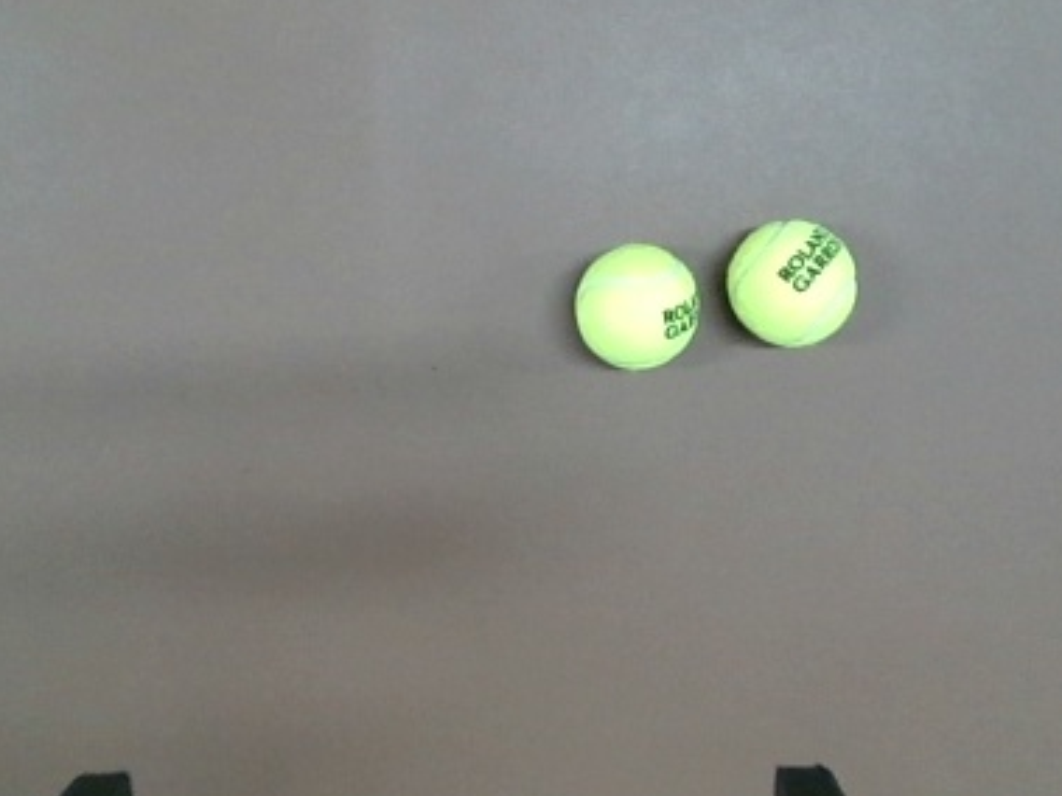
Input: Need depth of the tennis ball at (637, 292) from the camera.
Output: The tennis ball at (637, 292) sits about 57.1 centimeters away.
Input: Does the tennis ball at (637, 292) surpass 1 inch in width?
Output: yes
